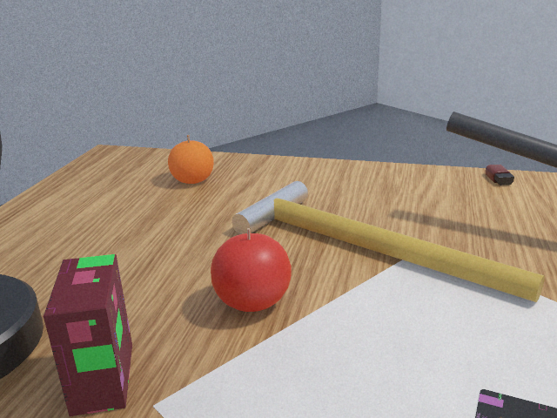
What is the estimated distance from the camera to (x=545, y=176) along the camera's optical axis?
2.473 ft

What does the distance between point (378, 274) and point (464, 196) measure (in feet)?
0.73

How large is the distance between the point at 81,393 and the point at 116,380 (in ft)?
0.08

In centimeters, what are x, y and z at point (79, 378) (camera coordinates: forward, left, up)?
(38.6, 13.3, -11.4)

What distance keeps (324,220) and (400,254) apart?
94 mm

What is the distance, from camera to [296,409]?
1.296ft

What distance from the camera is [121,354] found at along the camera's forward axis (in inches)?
16.02

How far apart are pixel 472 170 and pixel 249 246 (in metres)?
0.43

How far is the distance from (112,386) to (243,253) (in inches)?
5.62

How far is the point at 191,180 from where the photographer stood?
2.448 ft

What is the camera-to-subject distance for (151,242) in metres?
0.62

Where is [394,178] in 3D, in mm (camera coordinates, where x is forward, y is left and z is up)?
(761, -158, 41)

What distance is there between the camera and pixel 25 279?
0.56 meters

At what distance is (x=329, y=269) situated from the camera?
560 mm

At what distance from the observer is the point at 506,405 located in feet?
1.28

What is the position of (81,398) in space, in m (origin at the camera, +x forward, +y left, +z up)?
(0.393, 0.135, -0.130)

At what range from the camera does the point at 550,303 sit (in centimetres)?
49.5
